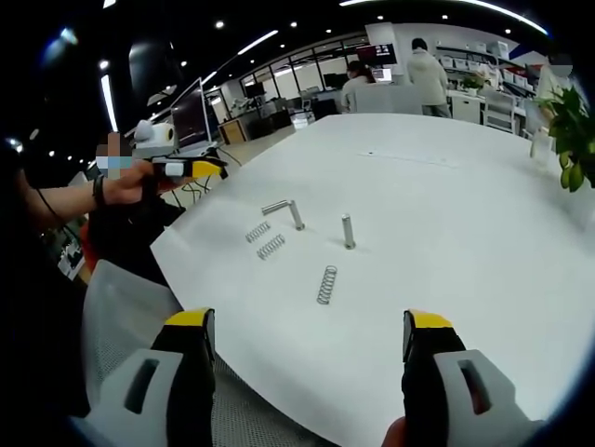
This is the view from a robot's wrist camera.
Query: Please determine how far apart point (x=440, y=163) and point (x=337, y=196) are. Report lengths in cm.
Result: 30.0
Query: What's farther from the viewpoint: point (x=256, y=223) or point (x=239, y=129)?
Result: point (x=239, y=129)
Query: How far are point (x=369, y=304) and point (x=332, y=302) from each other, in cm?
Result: 4.7
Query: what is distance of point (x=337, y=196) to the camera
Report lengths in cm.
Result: 40.5
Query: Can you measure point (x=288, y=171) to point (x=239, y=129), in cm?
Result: 493.7
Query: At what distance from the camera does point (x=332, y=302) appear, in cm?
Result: 23.5
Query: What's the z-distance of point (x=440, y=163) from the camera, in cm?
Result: 40.3
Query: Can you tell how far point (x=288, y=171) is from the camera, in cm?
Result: 56.6
